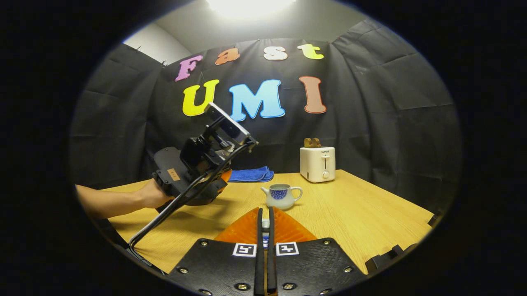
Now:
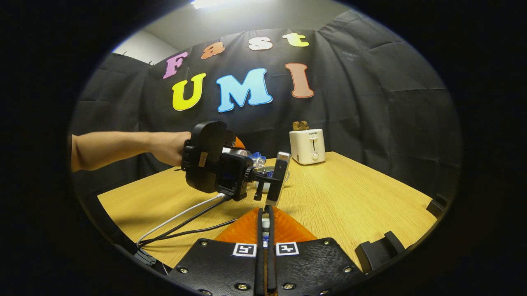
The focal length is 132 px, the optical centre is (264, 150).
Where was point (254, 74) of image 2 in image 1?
[268, 85]
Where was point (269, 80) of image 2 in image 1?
[282, 93]
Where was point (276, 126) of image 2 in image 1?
[287, 140]
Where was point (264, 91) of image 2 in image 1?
[277, 104]
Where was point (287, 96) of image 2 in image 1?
[300, 111]
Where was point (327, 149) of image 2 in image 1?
[336, 168]
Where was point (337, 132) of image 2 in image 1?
[347, 150]
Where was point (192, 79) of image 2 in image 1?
[205, 84]
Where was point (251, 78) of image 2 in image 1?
[265, 89]
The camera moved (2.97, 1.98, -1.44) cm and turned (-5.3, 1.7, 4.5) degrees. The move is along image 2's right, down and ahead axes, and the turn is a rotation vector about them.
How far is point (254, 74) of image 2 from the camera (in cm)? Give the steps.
Match in image 1: (268, 85)
Lens distortion: too large to triangulate
Depth: about 73.4 cm
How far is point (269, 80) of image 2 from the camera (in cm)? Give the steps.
Match in image 1: (282, 93)
Lens distortion: too large to triangulate
Depth: about 73.4 cm
